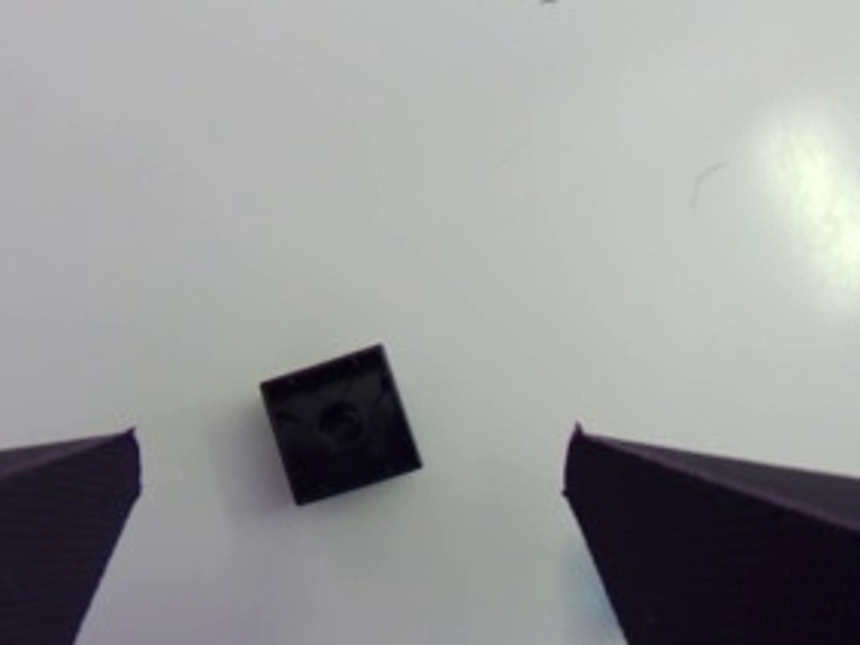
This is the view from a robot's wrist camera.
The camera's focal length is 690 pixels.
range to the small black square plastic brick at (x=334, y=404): 6.4 in.
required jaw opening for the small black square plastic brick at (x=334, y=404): 1.2 in.
